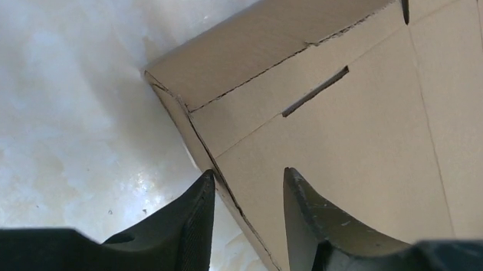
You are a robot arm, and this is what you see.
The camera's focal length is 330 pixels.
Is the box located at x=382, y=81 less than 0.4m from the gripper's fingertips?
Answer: yes
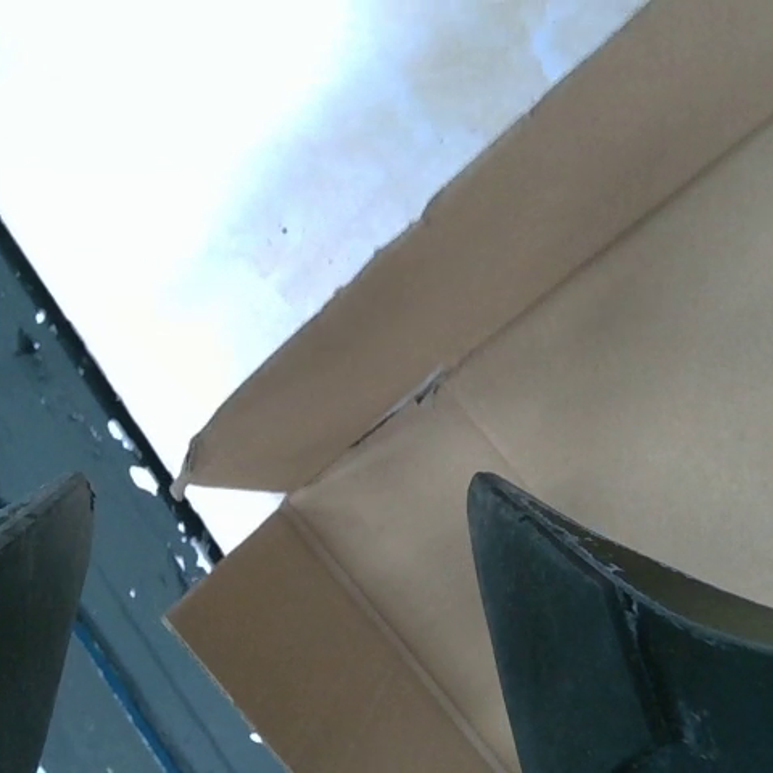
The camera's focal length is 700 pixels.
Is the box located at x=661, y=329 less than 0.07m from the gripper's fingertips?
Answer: no
